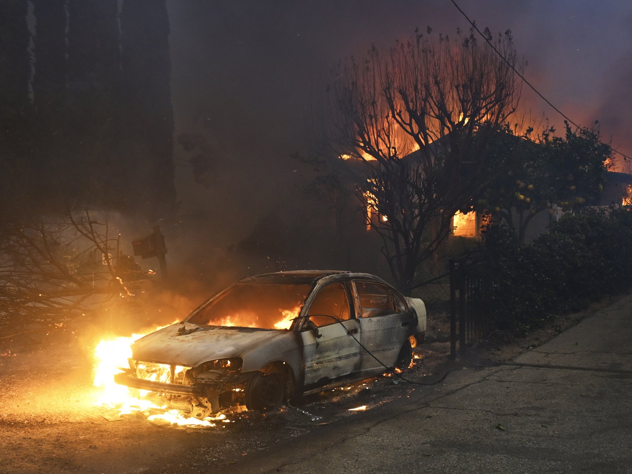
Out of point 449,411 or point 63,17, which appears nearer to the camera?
point 449,411

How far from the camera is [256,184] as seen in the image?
86.7 feet

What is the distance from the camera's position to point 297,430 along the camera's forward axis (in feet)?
17.4

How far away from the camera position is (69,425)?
5233 mm

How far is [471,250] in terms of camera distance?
32.7ft

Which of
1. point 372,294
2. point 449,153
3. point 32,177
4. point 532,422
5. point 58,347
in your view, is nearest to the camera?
point 532,422

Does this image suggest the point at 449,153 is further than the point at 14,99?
No

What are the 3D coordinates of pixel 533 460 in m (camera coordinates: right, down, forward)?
(1.57, 1.61, 4.29)

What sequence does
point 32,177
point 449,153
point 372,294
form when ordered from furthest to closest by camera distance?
point 32,177, point 449,153, point 372,294

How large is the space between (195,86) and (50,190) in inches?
366

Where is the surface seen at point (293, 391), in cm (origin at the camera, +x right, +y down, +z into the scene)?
(-23, 154, 584)

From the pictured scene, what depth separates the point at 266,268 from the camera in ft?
74.6

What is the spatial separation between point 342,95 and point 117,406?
1126cm

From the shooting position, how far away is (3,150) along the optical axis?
21.4 m

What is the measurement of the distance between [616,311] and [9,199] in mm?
15847

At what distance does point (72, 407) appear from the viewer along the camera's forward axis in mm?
5825

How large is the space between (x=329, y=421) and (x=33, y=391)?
11.3ft

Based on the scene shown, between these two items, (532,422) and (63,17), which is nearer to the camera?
(532,422)

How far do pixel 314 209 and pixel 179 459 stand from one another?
68.3ft

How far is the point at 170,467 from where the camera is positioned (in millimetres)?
4295

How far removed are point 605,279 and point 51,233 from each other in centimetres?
1233

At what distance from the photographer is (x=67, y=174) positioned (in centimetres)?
2313

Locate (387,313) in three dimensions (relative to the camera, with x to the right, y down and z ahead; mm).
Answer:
(888, 947, 7352)
